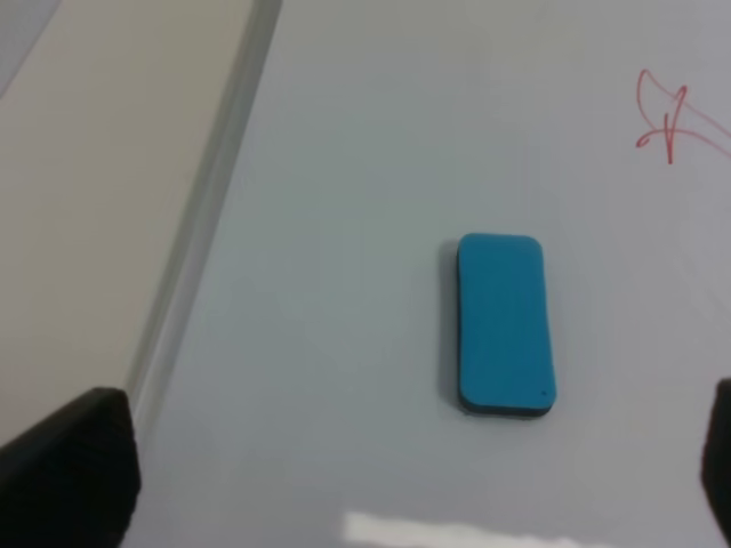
If you traced a finger across the picture starting from its right side, would it hit the notes near 675,120 after the eraser near 503,322?
No.
Listing them right to left as the camera sees them, which should I name first, the eraser near 503,322 or the notes near 675,120?
The notes.
